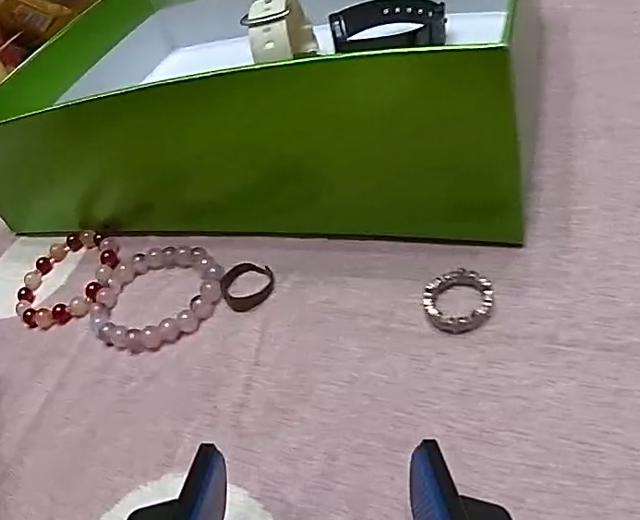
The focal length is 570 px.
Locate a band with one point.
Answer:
(391,24)

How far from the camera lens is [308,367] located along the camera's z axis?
0.585 ft

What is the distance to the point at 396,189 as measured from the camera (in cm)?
18.6

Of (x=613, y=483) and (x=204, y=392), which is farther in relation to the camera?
(x=204, y=392)

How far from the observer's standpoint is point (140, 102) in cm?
19.2

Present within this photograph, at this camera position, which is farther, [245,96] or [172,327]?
[172,327]

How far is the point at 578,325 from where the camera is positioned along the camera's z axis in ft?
0.521

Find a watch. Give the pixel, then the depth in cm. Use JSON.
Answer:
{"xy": [280, 24], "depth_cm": 25.4}

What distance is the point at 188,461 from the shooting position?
0.542 ft

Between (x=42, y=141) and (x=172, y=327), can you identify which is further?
(x=42, y=141)

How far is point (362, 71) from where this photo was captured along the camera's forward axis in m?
0.156

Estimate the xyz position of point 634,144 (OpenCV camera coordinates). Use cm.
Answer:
(13.0, -5.1, 20.7)

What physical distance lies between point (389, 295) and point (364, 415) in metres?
0.045

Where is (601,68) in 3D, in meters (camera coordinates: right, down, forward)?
(0.141, -0.100, 0.252)

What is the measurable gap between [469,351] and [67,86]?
29.9 cm

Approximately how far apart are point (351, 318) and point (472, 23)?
221 millimetres

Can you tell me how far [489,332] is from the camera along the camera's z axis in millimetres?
167

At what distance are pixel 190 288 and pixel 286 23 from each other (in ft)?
0.442

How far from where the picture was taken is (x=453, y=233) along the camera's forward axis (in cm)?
19.2
